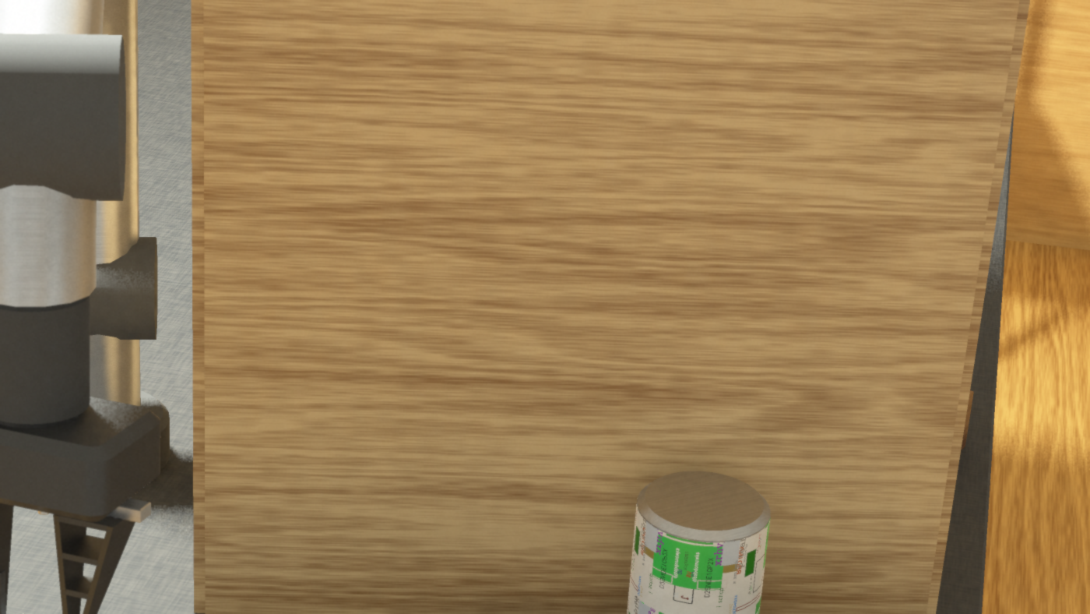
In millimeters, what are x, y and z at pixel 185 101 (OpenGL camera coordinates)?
(-327, 187, -2110)

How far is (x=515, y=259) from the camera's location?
1.258 meters

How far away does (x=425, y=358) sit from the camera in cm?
128.1

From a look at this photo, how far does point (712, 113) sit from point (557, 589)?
0.997ft

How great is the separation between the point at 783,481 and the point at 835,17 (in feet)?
0.911

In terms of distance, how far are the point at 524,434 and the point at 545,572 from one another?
3.62 inches

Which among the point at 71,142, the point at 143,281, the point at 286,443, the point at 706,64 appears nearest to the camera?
the point at 71,142

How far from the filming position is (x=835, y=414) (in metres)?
1.311

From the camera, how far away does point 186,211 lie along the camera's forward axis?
6.168 ft

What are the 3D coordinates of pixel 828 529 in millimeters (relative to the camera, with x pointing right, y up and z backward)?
(164, -129, -1343)

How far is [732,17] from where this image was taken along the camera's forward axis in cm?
120.7

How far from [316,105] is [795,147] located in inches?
10.08

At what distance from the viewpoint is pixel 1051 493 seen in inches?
120.10

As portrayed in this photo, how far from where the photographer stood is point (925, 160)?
124.8cm

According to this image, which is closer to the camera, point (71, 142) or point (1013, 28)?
point (71, 142)

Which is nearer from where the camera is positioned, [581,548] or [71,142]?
[71,142]

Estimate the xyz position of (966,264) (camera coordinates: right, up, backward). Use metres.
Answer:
(0.232, 0.023, -1.276)

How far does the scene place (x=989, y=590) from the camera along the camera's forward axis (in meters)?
2.820

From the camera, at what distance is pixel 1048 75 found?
3704mm

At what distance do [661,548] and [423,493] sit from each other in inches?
5.79

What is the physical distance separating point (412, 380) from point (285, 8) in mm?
224

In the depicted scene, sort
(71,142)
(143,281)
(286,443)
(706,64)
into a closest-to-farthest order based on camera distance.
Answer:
(71,142), (706,64), (286,443), (143,281)
